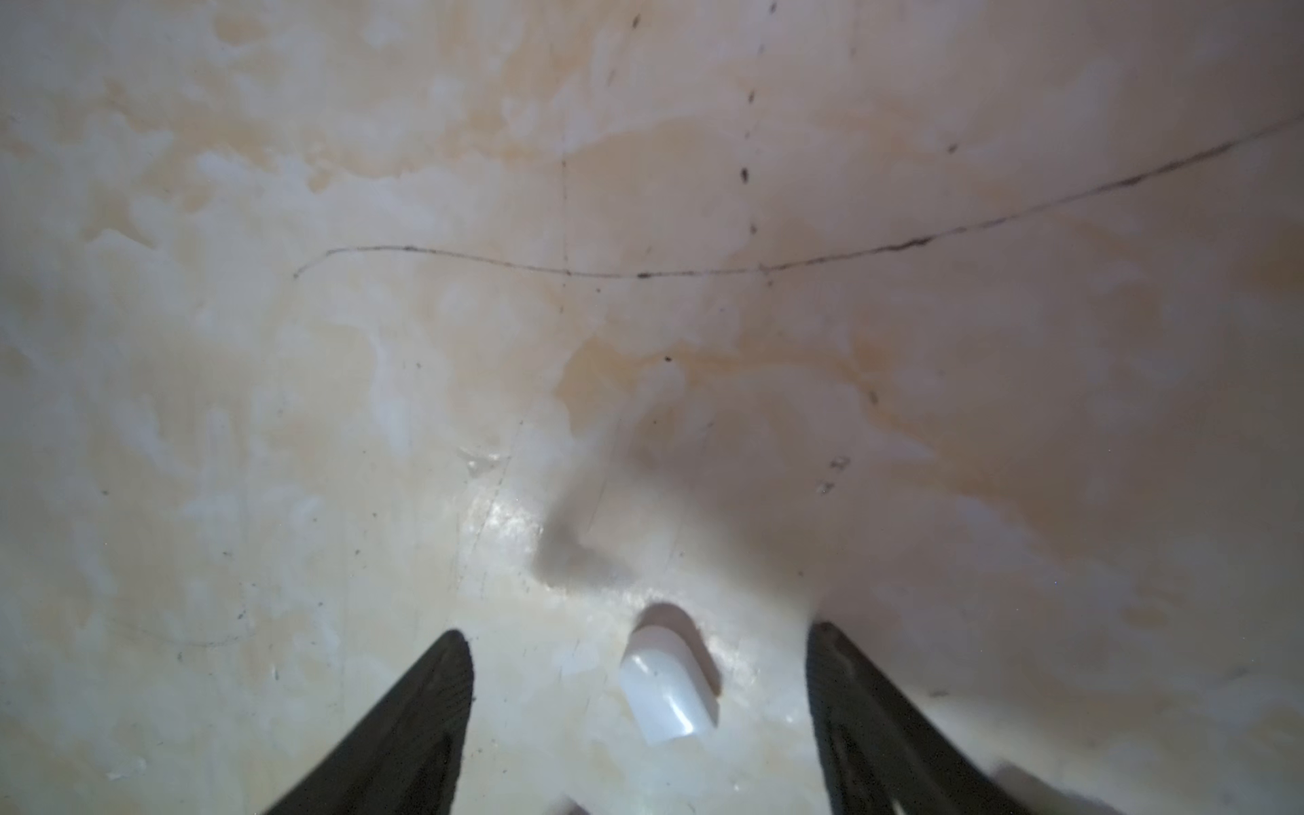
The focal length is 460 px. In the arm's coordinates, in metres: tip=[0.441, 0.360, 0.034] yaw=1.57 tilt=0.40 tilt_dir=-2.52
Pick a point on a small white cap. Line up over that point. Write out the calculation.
Small white cap: at (664, 686)
Spot straight below the gripper: (649, 621)
Error right in the image ≈ 0.004 m
Error up in the image ≈ -0.012 m
Image right, in the arm's axes = (cos(yaw), sin(yaw)) = (cos(1.57), sin(1.57)) = (0.001, 1.000)
Image up, in the arm's axes = (-sin(yaw), cos(yaw)) = (-1.000, 0.001)
Move = error right × image right + error up × image up = 0.004 × (0.001, 1.000) + (-0.012) × (-1.000, 0.001) = (0.012, 0.004) m
Target = tip + move = (0.441, 0.360) + (0.012, 0.004) = (0.453, 0.364) m
Length of the move = √(0.012² + 0.004²) = 0.013 m
Lined up to begin with (within 0.02 m)? 0.013 < 0.02, so yes
